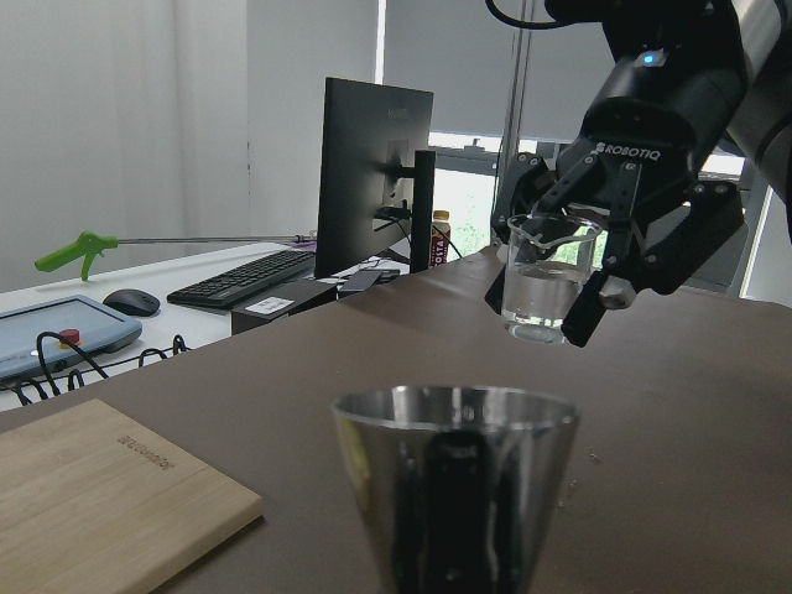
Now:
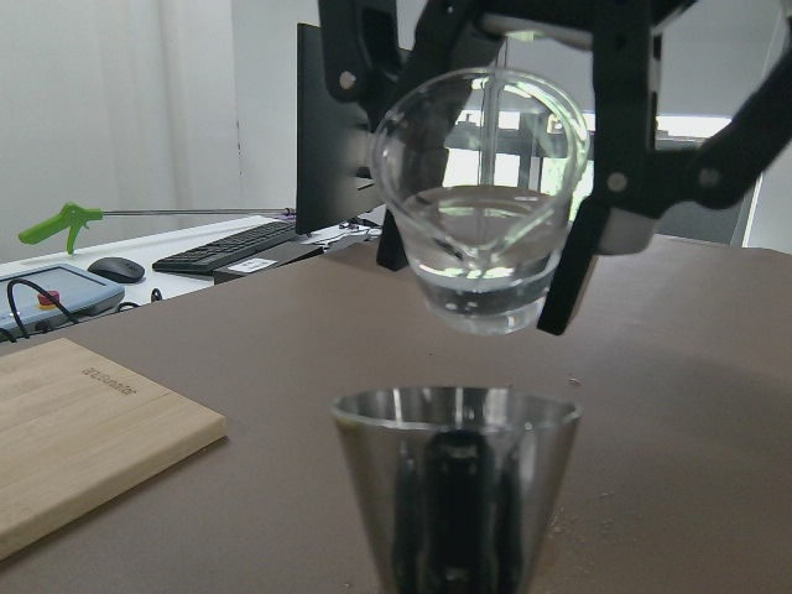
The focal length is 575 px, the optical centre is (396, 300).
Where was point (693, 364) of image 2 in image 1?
[709, 440]
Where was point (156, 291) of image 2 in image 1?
[178, 337]
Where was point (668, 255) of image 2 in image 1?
[678, 308]
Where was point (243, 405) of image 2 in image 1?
[276, 478]
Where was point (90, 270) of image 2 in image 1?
[107, 303]
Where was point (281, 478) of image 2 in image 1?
[320, 566]
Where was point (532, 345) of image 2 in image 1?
hidden
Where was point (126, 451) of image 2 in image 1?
[171, 536]
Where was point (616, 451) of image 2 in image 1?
[641, 541]
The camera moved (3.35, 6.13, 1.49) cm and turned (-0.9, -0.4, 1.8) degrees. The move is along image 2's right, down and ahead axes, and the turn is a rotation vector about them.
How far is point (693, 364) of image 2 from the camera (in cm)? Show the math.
Match in image 1: (709, 440)
Lens distortion: small
Without the rotation = (709, 440) rotated by (0.9, 0.4, -1.8) degrees = (717, 421)
Parallax in y = 421 - 364 = 57 px
Pixels from centre = 421 - 300 = 121 px
Depth = (focal length * move down - pixels from centre * move ahead) / parallax = (575 * 6.13 - 121 * 1.49) / 57 = (3524.75 - 180.29) / 57 = 3344.46 / 57 = 58.7 cm
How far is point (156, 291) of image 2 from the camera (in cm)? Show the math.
Match in image 1: (178, 337)
Lens distortion: small
Without the rotation = (178, 337) rotated by (0.9, 0.4, -1.8) degrees = (184, 335)
Parallax in y = 335 - 291 = 44 px
Pixels from centre = 335 - 300 = 35 px
Depth = (focal length * move down - pixels from centre * move ahead) / parallax = (575 * 6.13 - 35 * 1.49) / 44 = (3524.75 - 52.15) / 44 = 3472.6 / 44 = 78.9 cm
